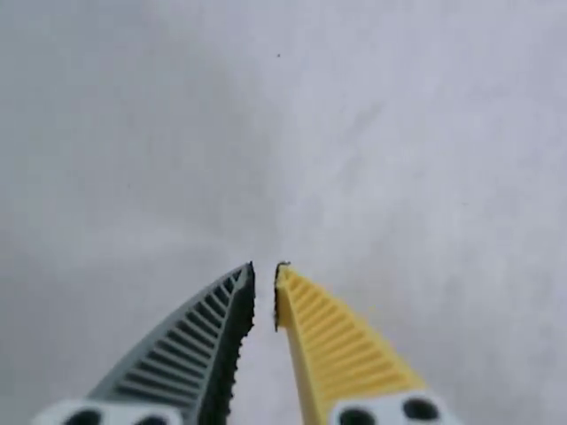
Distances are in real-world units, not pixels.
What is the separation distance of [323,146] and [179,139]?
0.168 ft

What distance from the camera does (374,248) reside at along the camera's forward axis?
0.144 m

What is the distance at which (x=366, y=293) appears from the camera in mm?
145

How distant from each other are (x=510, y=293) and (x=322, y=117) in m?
0.094

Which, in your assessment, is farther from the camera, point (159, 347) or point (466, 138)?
point (466, 138)

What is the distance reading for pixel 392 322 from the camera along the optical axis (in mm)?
146

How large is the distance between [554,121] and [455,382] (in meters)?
0.101

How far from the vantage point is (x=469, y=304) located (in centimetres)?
14.7

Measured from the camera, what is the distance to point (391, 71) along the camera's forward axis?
0.139m

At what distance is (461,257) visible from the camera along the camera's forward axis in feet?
0.476

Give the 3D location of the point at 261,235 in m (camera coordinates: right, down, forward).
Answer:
(-0.008, 0.009, 0.145)

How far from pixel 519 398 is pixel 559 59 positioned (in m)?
0.125

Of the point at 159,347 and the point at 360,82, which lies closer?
the point at 159,347

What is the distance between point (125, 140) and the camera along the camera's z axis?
0.142 meters

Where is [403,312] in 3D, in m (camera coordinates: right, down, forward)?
(0.043, 0.037, 0.146)

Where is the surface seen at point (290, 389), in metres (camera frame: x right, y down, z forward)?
(0.002, 0.065, 0.148)

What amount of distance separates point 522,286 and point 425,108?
74 millimetres

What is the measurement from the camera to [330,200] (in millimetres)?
143

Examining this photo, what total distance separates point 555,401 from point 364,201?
108mm

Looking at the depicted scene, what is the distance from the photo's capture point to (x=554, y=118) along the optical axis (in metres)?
0.142

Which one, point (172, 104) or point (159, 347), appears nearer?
point (159, 347)
